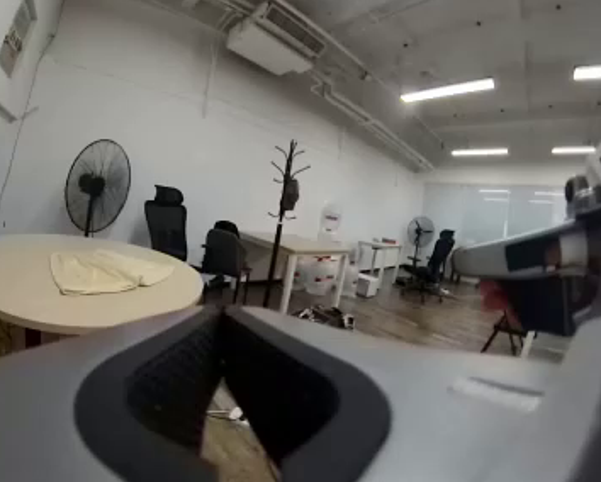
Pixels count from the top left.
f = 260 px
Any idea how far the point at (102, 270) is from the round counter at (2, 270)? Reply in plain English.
I get 0.35 m.
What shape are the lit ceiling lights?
Long and rectangular
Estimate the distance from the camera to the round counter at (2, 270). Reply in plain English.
0.46 m or so.
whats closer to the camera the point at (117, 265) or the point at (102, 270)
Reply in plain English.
The point at (102, 270) is nearer.
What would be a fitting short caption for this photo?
Office space seen past a gripper
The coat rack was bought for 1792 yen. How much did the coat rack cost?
1792 yen
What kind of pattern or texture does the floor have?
The floor has a wood-grain plank pattern.
